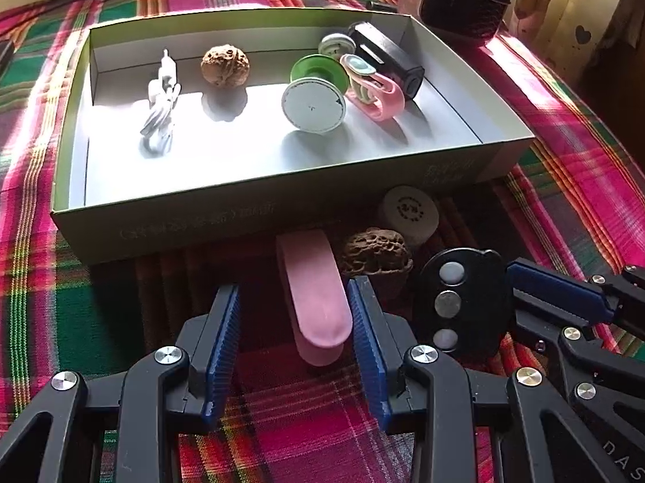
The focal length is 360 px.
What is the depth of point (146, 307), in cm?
12.4
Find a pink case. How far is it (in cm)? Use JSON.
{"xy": [315, 297], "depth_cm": 11.4}
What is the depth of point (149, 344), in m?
0.115
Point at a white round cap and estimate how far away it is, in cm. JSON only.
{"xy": [408, 211], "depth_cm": 14.8}
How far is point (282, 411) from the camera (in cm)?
10.8
